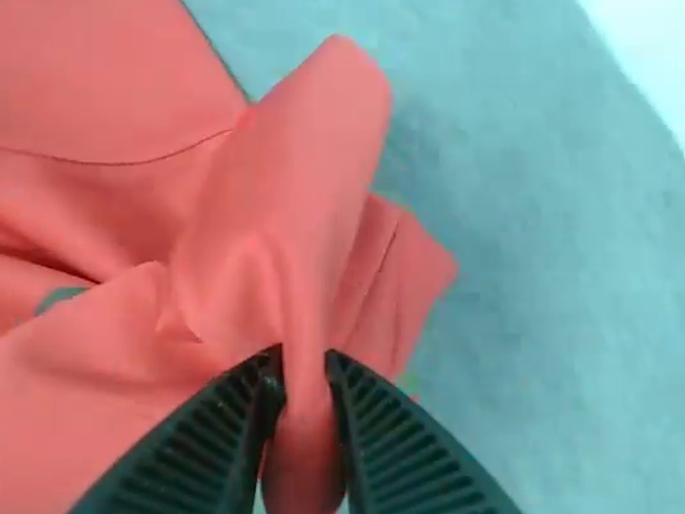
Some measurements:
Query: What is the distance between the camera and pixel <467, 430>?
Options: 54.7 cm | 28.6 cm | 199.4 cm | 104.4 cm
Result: 28.6 cm
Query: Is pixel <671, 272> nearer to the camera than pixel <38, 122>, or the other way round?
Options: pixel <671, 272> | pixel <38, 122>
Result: pixel <38, 122>
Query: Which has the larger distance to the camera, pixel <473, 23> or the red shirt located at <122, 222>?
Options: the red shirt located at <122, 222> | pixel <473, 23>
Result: pixel <473, 23>
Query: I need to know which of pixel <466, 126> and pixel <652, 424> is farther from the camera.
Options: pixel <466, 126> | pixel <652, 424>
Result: pixel <652, 424>
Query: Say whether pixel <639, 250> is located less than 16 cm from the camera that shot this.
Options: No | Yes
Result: No
